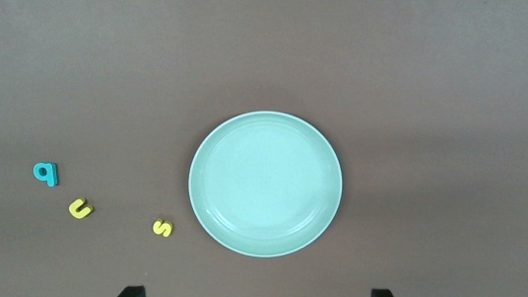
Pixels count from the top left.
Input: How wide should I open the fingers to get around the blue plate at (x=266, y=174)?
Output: roughly 197 mm
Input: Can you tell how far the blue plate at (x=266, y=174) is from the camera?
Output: About 511 mm.
